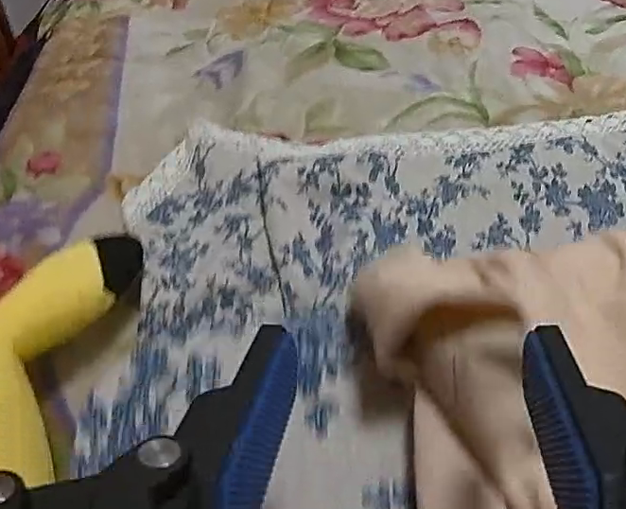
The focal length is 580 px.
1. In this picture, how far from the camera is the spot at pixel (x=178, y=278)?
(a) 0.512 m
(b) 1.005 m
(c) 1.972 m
a
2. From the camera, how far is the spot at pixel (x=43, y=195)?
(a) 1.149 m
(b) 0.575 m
b
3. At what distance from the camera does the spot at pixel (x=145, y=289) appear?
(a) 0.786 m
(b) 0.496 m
b
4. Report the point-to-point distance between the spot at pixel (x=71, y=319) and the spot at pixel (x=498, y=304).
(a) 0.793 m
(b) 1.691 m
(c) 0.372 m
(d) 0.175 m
c
